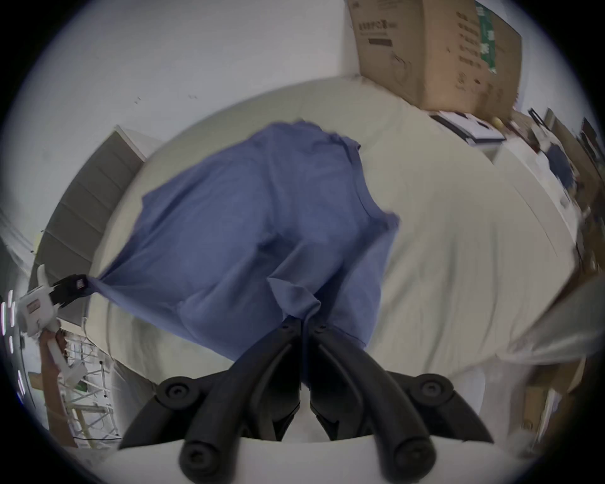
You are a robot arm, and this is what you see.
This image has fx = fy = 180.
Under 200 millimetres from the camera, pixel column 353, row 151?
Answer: no
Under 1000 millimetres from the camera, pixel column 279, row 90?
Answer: yes
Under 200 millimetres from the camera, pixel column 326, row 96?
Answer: no
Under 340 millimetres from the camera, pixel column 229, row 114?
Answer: no
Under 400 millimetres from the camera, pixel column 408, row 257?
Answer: yes
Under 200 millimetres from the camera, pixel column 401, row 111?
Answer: no
